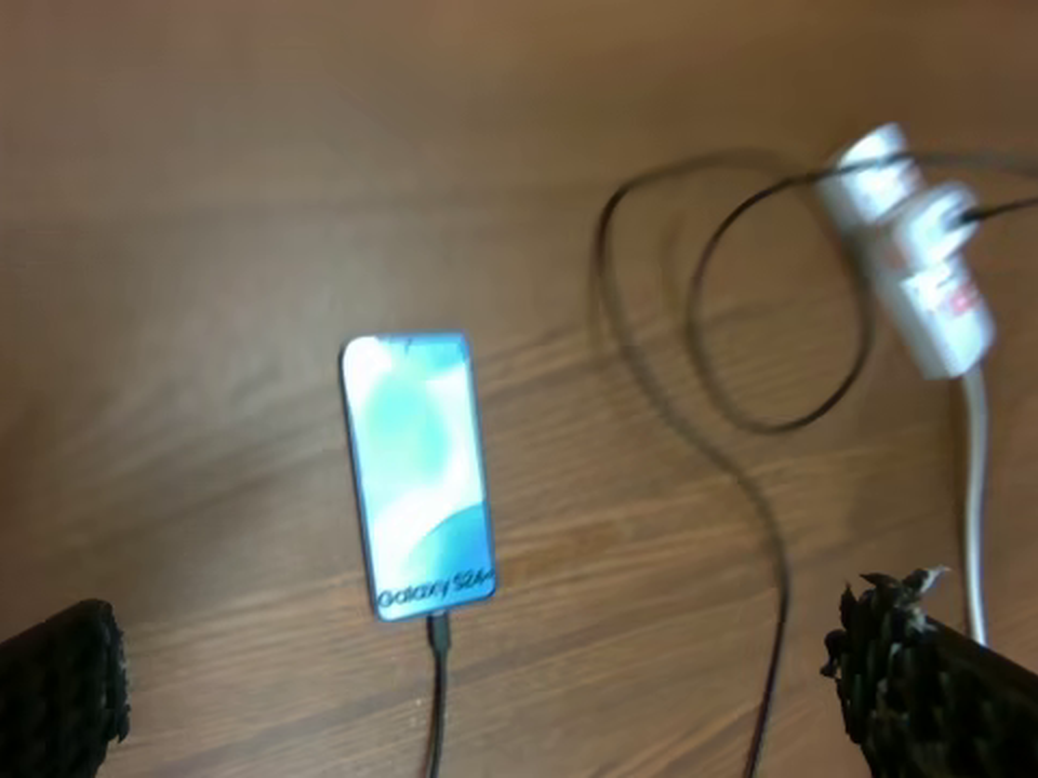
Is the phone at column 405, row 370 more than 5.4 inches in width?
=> No.
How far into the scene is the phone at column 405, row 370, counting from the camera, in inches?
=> Approximately 15.9 inches.
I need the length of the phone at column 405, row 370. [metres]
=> Approximately 0.159 metres.
